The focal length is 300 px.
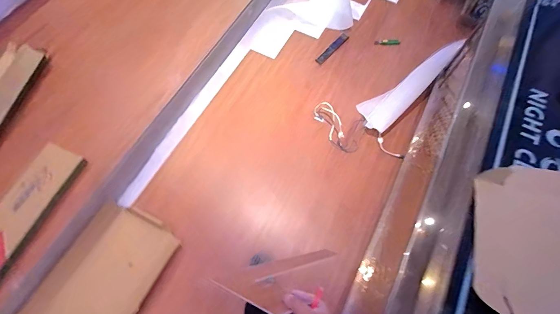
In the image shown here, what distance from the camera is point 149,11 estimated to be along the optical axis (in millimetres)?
1888

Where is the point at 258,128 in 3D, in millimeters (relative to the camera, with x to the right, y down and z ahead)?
(-128, -166, 1786)

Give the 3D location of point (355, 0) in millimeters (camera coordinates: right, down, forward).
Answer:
(527, -1095, 2118)

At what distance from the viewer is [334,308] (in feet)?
4.465

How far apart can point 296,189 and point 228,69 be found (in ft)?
2.970

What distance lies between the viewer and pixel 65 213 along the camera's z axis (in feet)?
4.477

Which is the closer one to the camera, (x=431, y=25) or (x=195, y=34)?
(x=195, y=34)

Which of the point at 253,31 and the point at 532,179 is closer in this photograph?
the point at 532,179

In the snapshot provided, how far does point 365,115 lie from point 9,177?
1803 mm

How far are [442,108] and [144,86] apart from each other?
5.169 ft

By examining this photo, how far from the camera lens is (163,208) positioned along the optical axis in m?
1.571

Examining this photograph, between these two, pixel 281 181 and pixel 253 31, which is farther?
pixel 253 31

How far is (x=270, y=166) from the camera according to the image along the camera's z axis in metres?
1.700

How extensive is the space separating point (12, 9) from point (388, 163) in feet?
7.637

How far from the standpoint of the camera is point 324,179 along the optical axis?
1672 millimetres

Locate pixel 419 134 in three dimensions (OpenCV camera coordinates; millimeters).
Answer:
(758, -121, 1655)

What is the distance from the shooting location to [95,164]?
1462 mm

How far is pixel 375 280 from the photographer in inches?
53.02

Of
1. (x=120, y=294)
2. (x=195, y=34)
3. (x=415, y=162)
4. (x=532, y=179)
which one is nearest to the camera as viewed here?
(x=532, y=179)

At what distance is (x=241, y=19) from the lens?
1.895 meters

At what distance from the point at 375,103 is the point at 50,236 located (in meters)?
1.736

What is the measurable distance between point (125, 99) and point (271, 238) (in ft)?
3.628

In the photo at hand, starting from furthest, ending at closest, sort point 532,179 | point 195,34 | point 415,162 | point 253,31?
1. point 253,31
2. point 195,34
3. point 415,162
4. point 532,179
